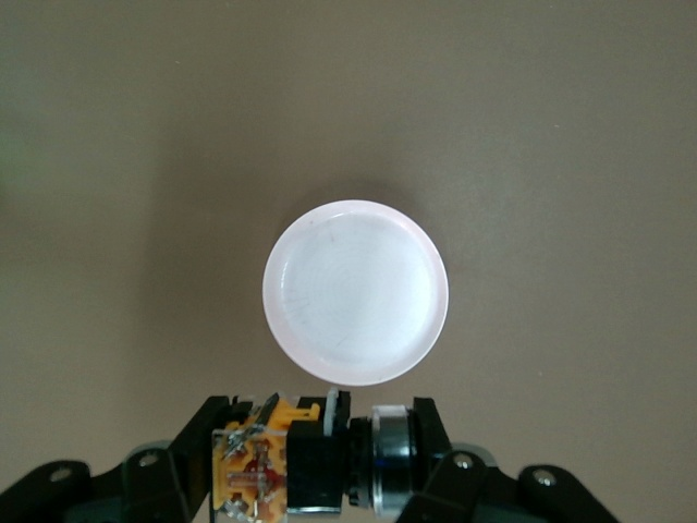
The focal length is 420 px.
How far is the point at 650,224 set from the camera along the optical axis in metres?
0.39

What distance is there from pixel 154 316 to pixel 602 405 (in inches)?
18.87

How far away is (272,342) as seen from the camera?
17.85 inches

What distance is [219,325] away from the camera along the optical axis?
46.0cm

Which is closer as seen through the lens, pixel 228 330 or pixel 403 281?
pixel 403 281

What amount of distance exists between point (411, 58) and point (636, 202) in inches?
10.02

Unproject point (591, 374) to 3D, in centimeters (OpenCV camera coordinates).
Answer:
(23.7, 10.9, 41.1)

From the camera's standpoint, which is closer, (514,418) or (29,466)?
(514,418)

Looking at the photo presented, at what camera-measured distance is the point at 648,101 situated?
38.4cm

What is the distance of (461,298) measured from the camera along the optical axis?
42.3cm

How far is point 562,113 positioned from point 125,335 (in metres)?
0.51

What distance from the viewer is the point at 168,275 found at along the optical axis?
0.46 meters

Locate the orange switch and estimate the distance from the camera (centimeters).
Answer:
[315, 458], 13.1 centimeters

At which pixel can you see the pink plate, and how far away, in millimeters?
(355, 291), 432 millimeters

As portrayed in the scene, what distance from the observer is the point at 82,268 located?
476 mm

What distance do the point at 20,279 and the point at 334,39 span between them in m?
0.45

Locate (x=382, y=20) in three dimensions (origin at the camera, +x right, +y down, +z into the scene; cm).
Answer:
(3.1, -23.8, 41.0)

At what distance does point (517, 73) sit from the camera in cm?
39.8

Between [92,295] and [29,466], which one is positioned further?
[29,466]
